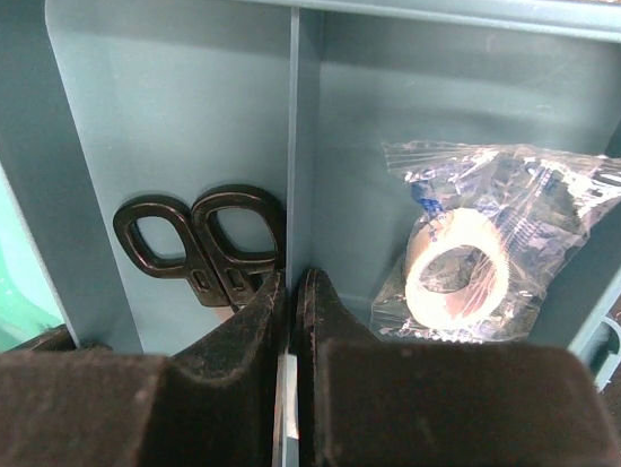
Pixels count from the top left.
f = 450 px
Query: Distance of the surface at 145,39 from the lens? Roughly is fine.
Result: Roughly 5 inches.
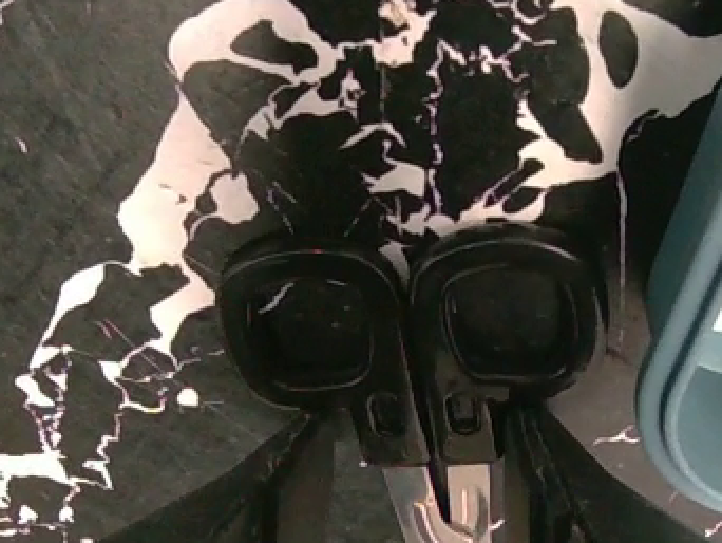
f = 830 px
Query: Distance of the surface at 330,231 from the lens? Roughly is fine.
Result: Roughly 5 inches.
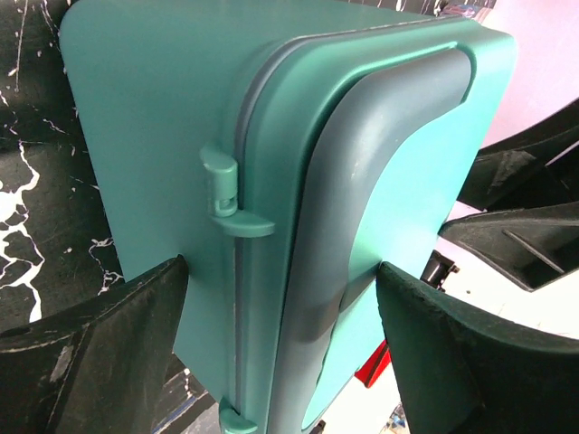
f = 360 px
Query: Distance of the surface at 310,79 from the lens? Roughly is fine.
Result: Roughly 3 inches.
